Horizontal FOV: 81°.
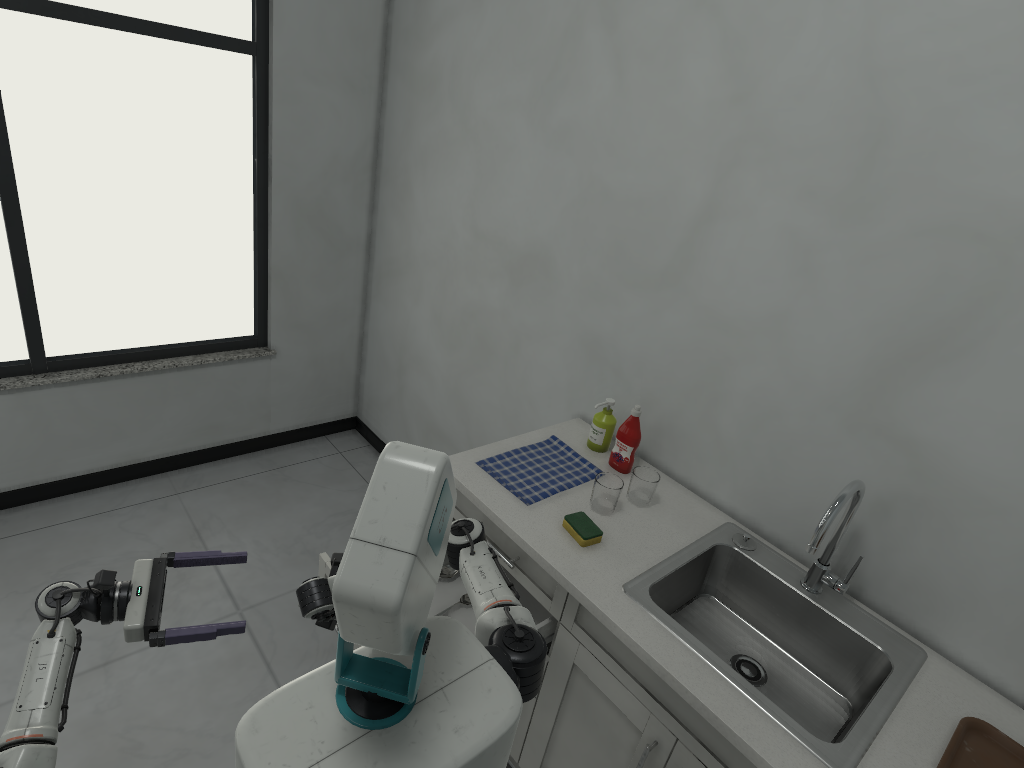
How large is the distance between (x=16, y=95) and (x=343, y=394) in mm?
1837

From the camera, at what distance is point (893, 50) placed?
1.282 m

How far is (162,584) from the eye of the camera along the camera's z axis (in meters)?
1.011

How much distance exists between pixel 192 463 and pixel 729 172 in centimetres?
270.1

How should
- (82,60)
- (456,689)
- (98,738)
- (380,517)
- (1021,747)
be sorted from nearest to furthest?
(380,517) → (456,689) → (1021,747) → (98,738) → (82,60)

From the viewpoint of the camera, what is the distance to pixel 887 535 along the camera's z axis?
1.448m

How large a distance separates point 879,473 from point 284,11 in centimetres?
261.6

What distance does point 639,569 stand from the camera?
148.2 centimetres

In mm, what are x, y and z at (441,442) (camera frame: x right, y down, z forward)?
(-336, 279, 2859)

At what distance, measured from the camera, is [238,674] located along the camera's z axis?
6.624 ft

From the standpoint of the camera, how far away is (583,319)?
2062 millimetres

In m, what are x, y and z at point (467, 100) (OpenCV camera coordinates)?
(-0.173, -1.099, 2.325)

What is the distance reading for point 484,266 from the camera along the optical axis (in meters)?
2.411

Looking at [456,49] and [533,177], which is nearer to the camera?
[533,177]

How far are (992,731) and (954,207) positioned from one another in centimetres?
107.1

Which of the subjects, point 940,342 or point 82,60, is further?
point 82,60

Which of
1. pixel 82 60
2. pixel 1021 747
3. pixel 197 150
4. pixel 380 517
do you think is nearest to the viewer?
pixel 380 517

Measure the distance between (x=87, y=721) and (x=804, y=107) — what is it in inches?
102.87

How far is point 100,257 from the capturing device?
239.9 cm

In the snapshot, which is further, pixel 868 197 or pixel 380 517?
pixel 868 197

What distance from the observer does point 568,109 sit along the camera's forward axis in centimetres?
196.3

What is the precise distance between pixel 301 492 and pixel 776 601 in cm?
218.3

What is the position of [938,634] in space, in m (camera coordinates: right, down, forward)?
(0.996, 0.585, 1.400)
